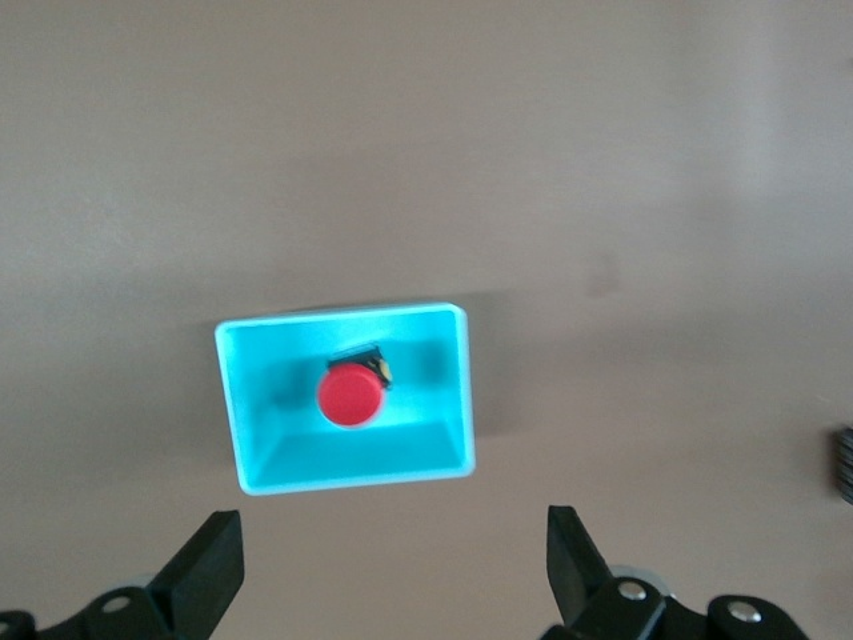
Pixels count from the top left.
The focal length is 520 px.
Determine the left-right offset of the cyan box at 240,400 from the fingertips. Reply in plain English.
Estimate: 11.0 cm left.
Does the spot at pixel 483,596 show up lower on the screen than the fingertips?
Yes.
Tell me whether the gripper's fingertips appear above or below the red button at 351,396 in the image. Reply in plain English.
The gripper's fingertips appear below the red button at 351,396 in the image.
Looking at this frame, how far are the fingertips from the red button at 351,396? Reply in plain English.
About 14.8 cm straight-line.
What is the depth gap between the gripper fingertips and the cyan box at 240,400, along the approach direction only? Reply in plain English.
16.2 cm ahead.
